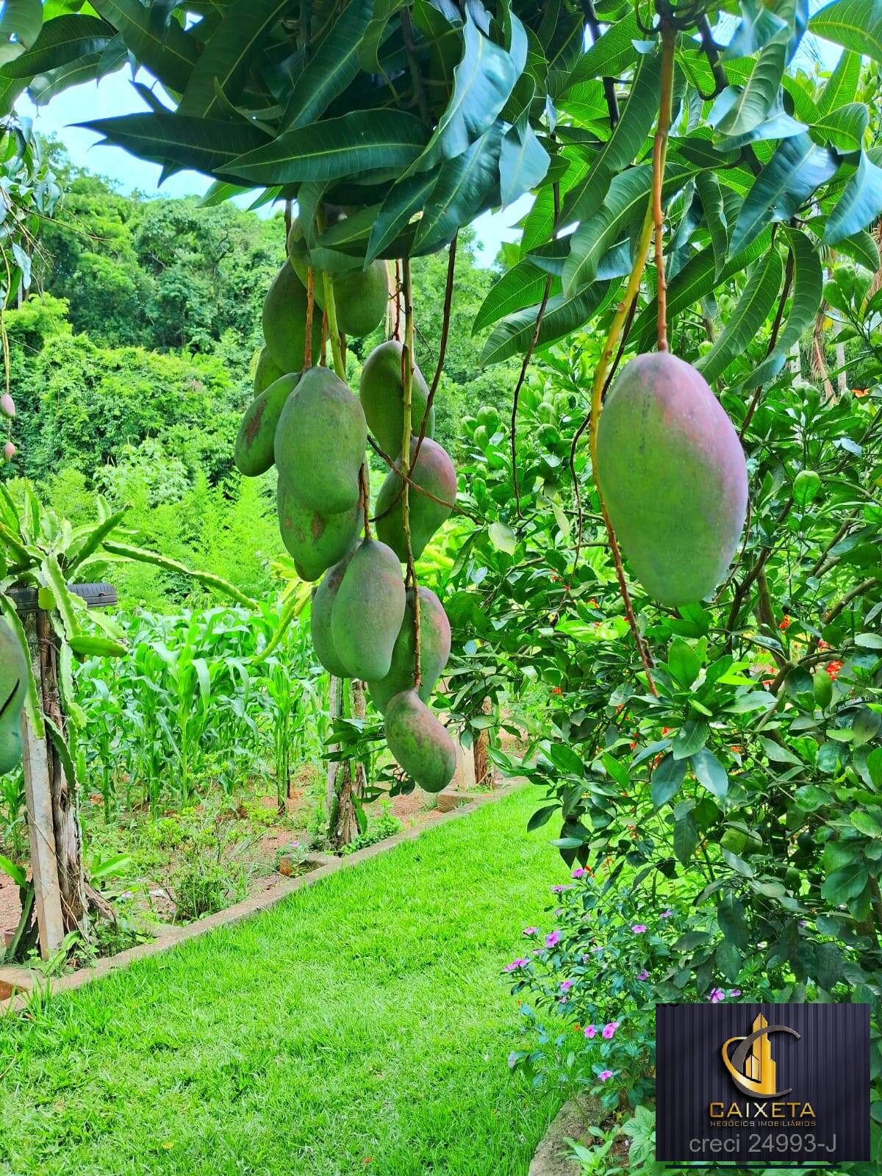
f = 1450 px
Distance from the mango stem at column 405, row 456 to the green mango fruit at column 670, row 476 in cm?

23.0 cm.

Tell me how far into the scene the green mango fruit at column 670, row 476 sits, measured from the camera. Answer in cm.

92.0 cm.

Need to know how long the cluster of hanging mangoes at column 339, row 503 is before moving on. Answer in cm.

43.2 cm.

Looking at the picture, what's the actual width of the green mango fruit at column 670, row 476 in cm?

9.4 cm.

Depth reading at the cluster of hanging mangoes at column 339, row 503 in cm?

103.7 cm.

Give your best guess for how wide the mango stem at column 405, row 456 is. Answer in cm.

0.5 cm.

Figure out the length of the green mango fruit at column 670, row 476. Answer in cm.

16.1 cm.

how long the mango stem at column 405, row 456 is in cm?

30.4 cm.

